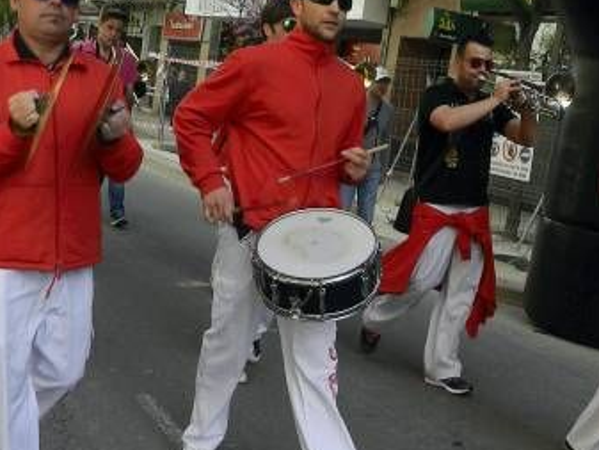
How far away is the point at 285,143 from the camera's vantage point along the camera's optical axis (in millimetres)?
3679

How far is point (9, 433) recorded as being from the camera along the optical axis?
313 cm

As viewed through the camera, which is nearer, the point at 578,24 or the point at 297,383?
the point at 297,383

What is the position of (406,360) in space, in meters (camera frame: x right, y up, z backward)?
(0.68, -0.86, -6.16)

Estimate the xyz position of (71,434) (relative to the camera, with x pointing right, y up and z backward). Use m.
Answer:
(-0.99, -0.92, -4.31)

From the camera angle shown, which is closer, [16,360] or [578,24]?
[16,360]

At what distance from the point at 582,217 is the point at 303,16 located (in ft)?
13.0

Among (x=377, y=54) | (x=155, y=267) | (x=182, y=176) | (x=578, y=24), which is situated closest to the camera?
(x=578, y=24)

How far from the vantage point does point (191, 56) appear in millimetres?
35413

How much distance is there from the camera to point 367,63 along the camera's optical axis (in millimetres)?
8657

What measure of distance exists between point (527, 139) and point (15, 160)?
10.4 ft

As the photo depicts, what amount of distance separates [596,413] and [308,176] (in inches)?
72.7

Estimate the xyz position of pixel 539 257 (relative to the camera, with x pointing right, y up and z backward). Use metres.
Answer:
(1.87, -0.25, -7.49)

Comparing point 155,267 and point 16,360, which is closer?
point 16,360

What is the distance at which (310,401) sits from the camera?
3505mm

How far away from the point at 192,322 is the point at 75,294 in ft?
10.8

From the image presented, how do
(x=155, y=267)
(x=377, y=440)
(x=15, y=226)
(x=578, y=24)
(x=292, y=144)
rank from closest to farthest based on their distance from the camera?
(x=15, y=226) < (x=292, y=144) < (x=377, y=440) < (x=578, y=24) < (x=155, y=267)

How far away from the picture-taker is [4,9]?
42.9 meters

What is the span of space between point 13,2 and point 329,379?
5.51ft

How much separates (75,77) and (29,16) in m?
0.23

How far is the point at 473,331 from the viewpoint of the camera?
5650 millimetres

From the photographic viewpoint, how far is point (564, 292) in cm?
716

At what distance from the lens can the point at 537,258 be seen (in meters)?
7.53
